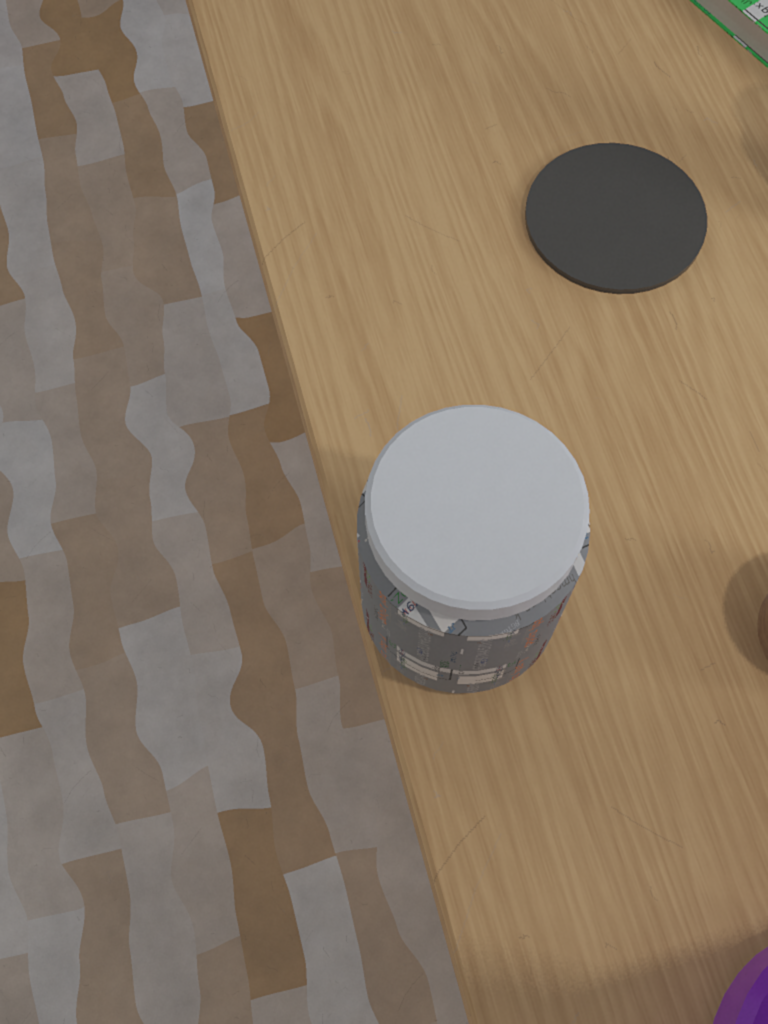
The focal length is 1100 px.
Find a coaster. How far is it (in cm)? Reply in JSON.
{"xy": [616, 218], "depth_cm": 52.9}
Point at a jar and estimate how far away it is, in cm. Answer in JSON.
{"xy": [470, 546], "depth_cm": 35.6}
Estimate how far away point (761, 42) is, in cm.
56.8
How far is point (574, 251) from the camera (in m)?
0.522
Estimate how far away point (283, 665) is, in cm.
113.2
